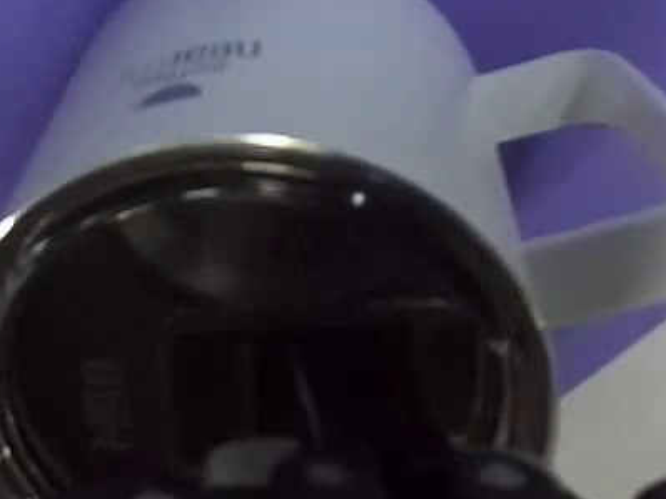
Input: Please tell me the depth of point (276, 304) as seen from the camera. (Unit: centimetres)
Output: 17.4 cm
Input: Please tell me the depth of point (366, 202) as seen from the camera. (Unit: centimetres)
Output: 16.8 cm
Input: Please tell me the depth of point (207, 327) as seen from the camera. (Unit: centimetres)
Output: 17.4 cm
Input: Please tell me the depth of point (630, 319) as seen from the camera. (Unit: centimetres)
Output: 30.2 cm
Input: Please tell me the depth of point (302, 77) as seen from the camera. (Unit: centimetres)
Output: 18.5 cm
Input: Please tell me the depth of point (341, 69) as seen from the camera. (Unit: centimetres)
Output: 19.1 cm
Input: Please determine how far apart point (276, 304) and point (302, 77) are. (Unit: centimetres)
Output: 3.5 cm
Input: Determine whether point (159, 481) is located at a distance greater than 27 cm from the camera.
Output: no
